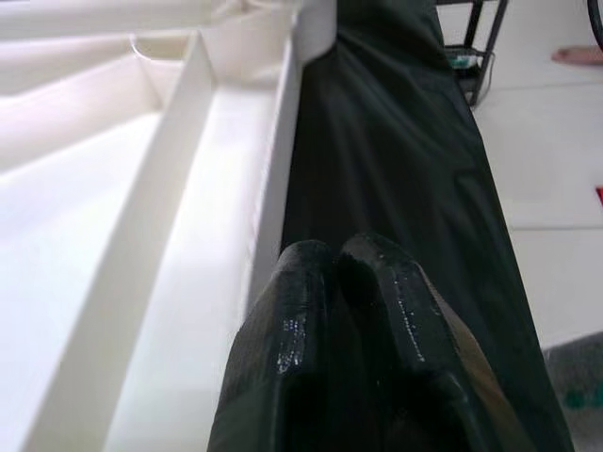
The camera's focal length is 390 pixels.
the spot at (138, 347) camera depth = 148 millimetres
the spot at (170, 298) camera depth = 161 millimetres
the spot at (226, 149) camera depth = 220 millimetres
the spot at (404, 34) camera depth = 259 millimetres
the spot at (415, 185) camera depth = 187 millimetres
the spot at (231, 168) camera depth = 212 millimetres
